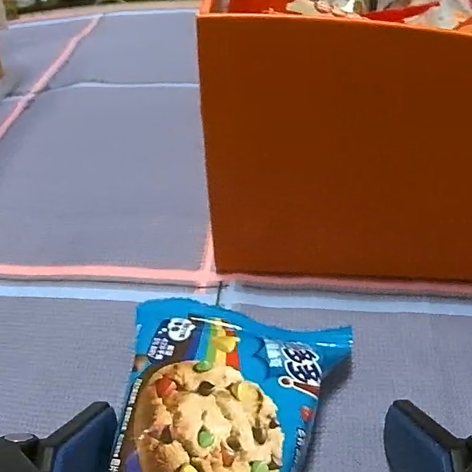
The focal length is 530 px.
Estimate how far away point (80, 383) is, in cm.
17.0
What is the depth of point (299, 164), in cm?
16.3
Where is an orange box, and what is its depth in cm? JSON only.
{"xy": [394, 150], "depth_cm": 15.6}
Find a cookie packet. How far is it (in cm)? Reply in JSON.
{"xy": [217, 414], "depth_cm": 13.5}
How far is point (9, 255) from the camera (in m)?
0.213
